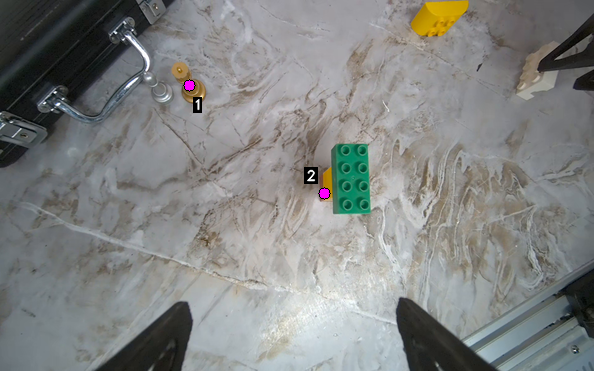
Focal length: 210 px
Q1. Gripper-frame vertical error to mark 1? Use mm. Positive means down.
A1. -83

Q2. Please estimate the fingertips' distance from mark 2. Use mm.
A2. 167

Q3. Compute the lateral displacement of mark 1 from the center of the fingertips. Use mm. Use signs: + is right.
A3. -122

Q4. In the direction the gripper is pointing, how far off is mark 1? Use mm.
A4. 211

